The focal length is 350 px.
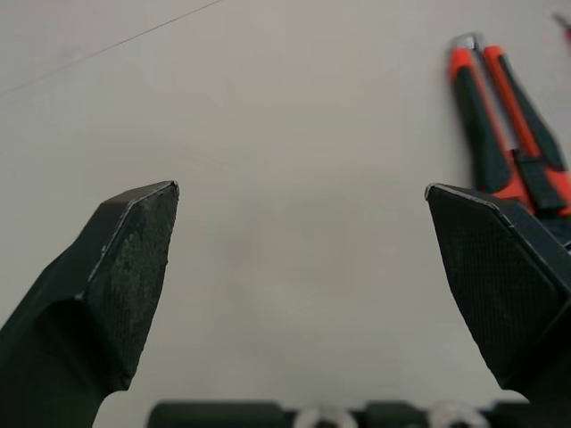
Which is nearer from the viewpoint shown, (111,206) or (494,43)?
(111,206)

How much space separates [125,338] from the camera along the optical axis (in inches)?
2.53

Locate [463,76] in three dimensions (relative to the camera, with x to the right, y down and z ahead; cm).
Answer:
(11.0, -8.5, 21.6)

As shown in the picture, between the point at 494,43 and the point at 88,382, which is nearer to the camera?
the point at 88,382

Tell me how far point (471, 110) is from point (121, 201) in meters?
0.203

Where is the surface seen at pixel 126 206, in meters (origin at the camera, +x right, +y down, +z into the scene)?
(-0.031, -0.001, 0.068)

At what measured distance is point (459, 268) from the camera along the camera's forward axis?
81 millimetres

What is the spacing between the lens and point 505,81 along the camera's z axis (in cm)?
20.9

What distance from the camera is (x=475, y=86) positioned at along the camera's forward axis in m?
0.210

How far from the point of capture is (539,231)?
0.205 feet

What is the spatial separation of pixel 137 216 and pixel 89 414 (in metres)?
0.036

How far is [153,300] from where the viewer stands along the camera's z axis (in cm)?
7.8

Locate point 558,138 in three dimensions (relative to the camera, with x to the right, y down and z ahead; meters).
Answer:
(0.159, -0.043, 0.203)

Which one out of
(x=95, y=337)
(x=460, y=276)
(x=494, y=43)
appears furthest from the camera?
(x=494, y=43)

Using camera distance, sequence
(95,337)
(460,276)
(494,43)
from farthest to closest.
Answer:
1. (494,43)
2. (460,276)
3. (95,337)

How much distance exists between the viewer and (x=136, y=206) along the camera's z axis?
0.070 meters

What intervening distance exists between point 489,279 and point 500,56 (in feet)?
0.689

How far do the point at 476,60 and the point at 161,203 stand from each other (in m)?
0.236

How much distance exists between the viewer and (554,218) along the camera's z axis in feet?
0.544

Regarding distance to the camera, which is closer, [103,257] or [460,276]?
[103,257]

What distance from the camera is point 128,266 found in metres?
0.065

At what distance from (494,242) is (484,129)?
0.505 ft
